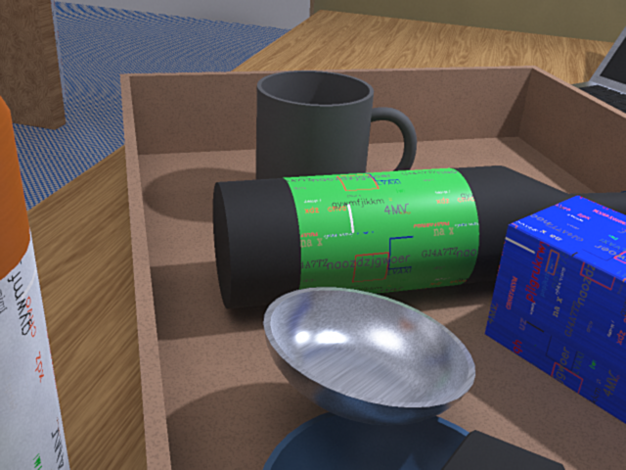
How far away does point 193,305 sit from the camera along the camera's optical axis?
0.424 m

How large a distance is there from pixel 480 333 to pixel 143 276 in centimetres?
20.7

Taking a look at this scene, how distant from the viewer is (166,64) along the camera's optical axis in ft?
12.979

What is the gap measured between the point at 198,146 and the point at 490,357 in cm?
34.9

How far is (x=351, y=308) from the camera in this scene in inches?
13.78

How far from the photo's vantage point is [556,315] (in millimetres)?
368

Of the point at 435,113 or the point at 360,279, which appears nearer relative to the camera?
the point at 360,279

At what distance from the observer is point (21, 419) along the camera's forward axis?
19.7cm

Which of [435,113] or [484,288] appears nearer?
[484,288]

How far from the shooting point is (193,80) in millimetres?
601

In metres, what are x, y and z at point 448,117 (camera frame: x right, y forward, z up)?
(0.134, 0.684, 0.116)

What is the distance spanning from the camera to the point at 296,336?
0.329 meters

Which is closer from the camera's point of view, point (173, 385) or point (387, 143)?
point (173, 385)

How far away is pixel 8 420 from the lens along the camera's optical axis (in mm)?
193

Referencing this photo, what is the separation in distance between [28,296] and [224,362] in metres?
0.195

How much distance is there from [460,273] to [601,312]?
97mm

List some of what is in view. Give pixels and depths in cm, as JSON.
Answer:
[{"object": "mug", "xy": [320, 127], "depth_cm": 47.8}]

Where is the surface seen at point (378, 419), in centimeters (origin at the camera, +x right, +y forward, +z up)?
(2.6, 27.2, -7.3)
